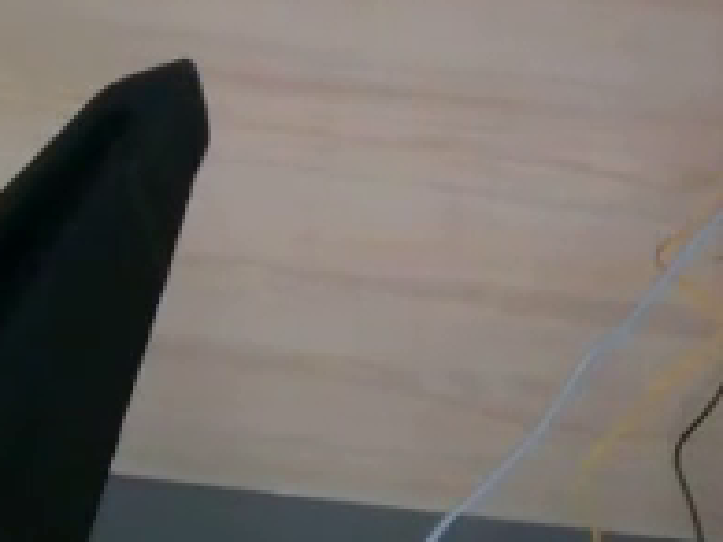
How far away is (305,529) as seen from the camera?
1.200 m

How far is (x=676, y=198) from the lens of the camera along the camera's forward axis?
88.6 centimetres

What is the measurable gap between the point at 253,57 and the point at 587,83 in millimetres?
246

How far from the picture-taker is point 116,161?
11.1 cm

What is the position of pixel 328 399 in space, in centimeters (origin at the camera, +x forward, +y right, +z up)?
(113.8, -2.9, -11.7)

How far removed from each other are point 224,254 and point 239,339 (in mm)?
101

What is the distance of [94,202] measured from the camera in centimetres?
10.7

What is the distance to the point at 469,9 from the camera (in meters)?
0.829

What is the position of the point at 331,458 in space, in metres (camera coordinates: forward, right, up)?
(1.194, -0.026, -0.178)

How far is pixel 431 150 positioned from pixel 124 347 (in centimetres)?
81.4

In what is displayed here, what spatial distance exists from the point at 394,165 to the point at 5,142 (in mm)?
315

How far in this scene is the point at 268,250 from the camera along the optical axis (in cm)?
103.0

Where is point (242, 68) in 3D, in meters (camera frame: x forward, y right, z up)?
(0.912, -0.088, 0.149)

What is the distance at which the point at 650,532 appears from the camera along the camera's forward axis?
1.138m

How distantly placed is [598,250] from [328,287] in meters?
0.238

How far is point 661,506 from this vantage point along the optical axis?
1.103 metres

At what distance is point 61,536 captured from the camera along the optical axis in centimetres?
10.1

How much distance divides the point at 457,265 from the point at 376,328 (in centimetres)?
10.9
